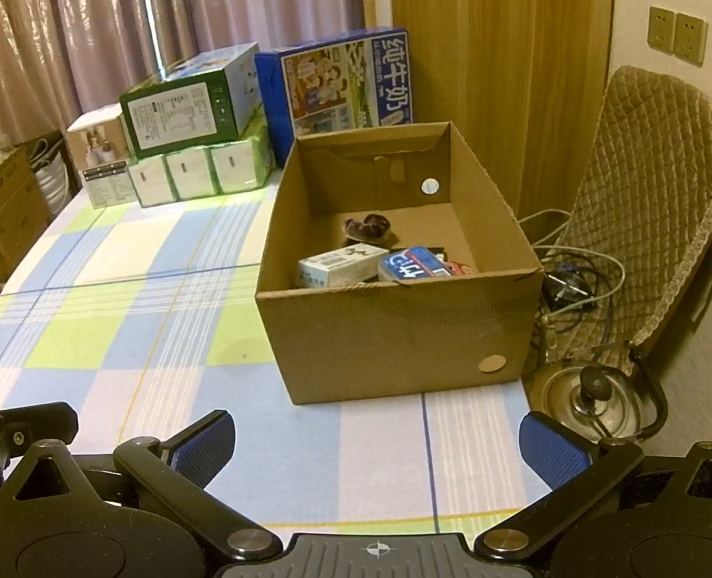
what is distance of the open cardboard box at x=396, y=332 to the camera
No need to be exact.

Around 33 cm

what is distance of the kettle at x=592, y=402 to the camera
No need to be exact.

Around 48 cm

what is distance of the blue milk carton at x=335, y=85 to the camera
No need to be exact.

Around 69 cm

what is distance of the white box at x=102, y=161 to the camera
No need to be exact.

Around 71 cm

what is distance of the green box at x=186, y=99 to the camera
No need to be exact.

Around 63 cm

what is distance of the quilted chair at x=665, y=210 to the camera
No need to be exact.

Around 62 cm

